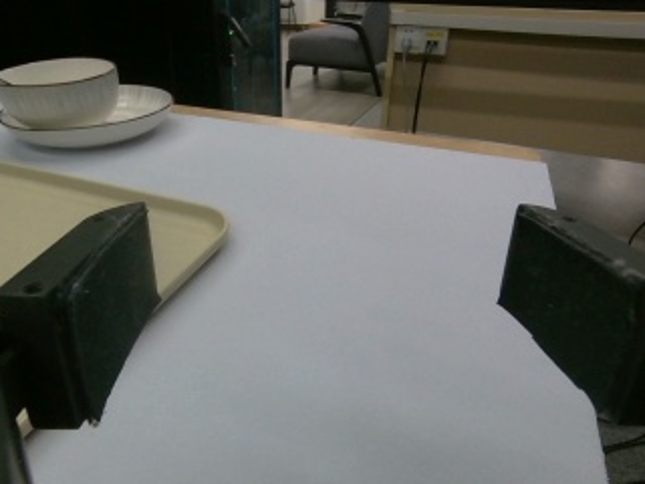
1. the depth at the chair @ x=333, y=45? Report lengths in centimetres. A rough figure will do.
approximately 276 centimeters
2. The wooden counter @ x=565, y=79 — depth? Report lengths in centimetres. A rough figure will do.
approximately 131 centimeters
3. Would you say point x=174, y=388 lies more than 30 centimeters from where the camera is? Answer yes or no.
no
4. Tell me the distance from the camera to point x=490, y=269. Report lengths in centimetres. A rough figure will do.
approximately 28 centimeters
5. How much distance separates the camera from point x=277, y=388? Report lengths in centimetres. A rough figure will do.
approximately 20 centimeters
6. What's the depth of point x=486, y=192 in this frame? Report lengths in centimetres. A rough figure will do.
approximately 37 centimeters
